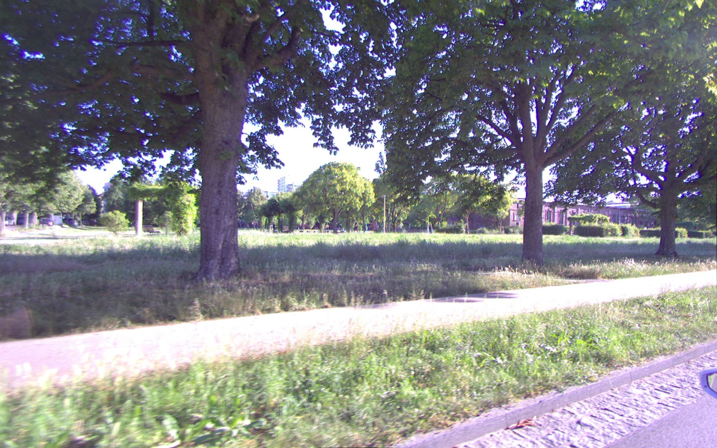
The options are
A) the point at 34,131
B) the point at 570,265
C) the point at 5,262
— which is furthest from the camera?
the point at 570,265

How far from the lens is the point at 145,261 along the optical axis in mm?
9118

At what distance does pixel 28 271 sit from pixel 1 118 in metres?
2.98

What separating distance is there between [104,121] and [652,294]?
1211cm

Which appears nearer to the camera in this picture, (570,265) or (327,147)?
(327,147)

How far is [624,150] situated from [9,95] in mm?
23445

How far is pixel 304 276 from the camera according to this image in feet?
25.3

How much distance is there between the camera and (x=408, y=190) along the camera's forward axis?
14.3m

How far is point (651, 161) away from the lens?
69.7 feet

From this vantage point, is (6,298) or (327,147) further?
(327,147)

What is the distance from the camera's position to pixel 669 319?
19.4 feet

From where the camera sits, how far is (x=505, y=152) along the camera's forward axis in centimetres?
1157

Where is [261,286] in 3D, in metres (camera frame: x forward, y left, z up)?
(6.74, 1.82, -1.06)

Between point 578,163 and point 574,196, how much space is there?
9.13 ft

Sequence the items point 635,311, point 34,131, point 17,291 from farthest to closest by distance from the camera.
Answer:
1. point 34,131
2. point 635,311
3. point 17,291

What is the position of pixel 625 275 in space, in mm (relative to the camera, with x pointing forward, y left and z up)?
(10891, -7833, -1389)

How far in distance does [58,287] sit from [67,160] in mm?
4701

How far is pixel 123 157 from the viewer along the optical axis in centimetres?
972

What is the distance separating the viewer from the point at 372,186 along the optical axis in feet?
147

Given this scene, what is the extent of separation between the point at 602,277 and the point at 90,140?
14.8 meters

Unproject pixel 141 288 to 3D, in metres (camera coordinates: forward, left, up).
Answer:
(6.26, 3.74, -1.00)

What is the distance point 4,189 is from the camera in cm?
2424
